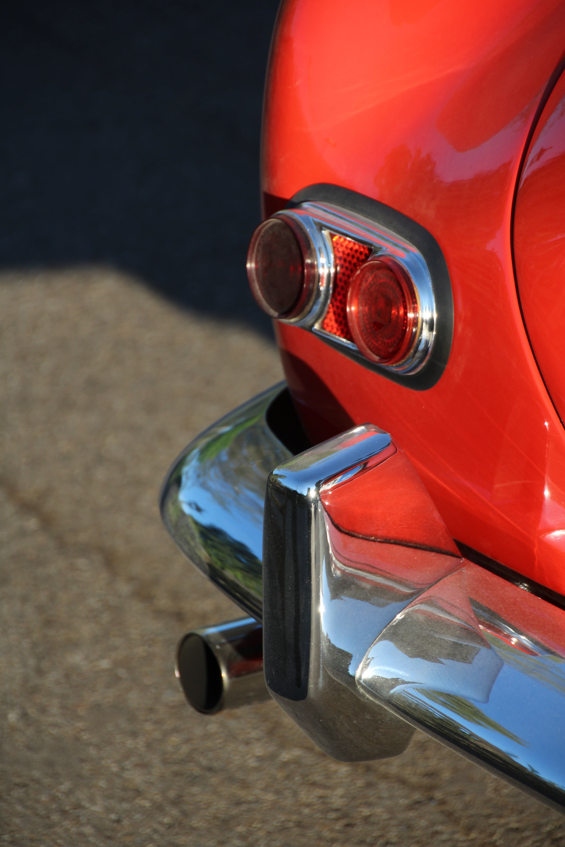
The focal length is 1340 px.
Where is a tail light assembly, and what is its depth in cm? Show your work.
Pixel: (346, 283)
Opposite edges: (257, 229), (434, 339)
Apparent span = √((434 - 257)² + (339 - 229)²) = 208 px
Actual span ≈ 14.9 cm
Distance = focal length · actual span / apparent span = 1340 · 14.9 / 208 = 96.0 cm
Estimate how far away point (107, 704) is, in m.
1.317
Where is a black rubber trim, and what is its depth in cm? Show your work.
Pixel: (432, 264)
Opposite edges: (347, 188), (442, 373)
Apparent span = √((442 - 347)² + (373 - 188)²) = 208 px
Actual span ≈ 14.3 cm
Distance = focal length · actual span / apparent span = 1340 · 14.3 / 208 = 92.1 cm
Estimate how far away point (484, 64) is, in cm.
89.7
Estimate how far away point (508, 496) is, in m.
0.919
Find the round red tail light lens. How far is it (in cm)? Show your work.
Pixel: (383, 312)
Opposite edges: (376, 259), (389, 364)
Apparent span = √((389 - 376)² + (364 - 259)²) = 106 px
Actual span ≈ 7.4 cm
Distance = focal length · actual span / apparent span = 1340 · 7.4 / 106 = 93.5 cm
